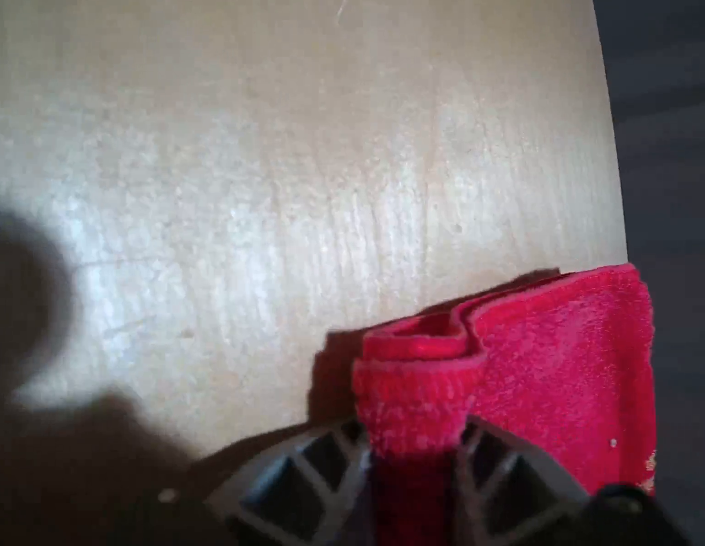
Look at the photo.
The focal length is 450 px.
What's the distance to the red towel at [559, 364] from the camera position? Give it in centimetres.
16.2 centimetres
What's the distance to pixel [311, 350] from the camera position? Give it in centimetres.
10.2 centimetres
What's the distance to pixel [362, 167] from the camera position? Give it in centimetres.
11.5 centimetres
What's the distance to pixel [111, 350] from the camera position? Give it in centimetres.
7.5 centimetres
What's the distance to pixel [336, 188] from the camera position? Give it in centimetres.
11.0 centimetres
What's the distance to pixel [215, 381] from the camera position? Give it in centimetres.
8.6 centimetres
